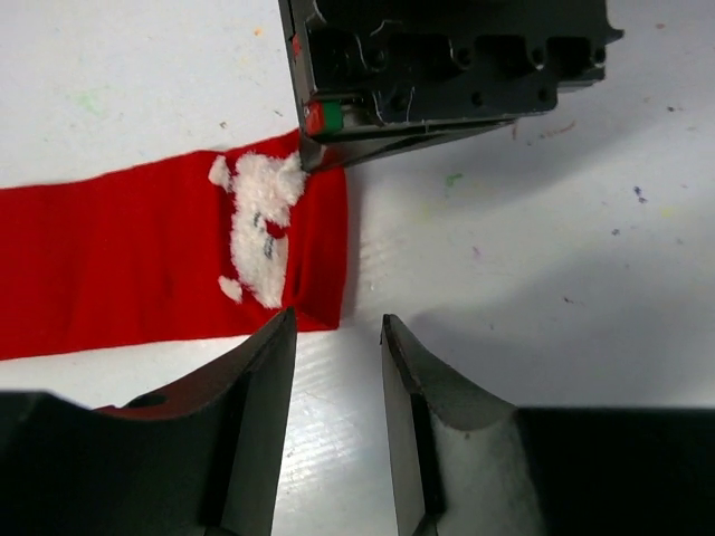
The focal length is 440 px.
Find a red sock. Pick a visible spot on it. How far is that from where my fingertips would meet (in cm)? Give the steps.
Where the fingertips would meet: pixel (338, 323), depth ≈ 14.9 cm
Red sock: pixel (115, 261), depth ≈ 18.9 cm
Ahead = object depth − fingertip depth = 18.9 − 14.9 = 4.0 cm
Right of the fingertips ≈ -9.9 cm
Down from the fingertips ≈ -2.2 cm
Straight-line distance = √(ahead² + right² + down²) = √(4.0² + (-9.9)² + (-2.2)²) = 10.9 cm
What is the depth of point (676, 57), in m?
0.159
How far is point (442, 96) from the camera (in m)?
0.091
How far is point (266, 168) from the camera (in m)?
0.179
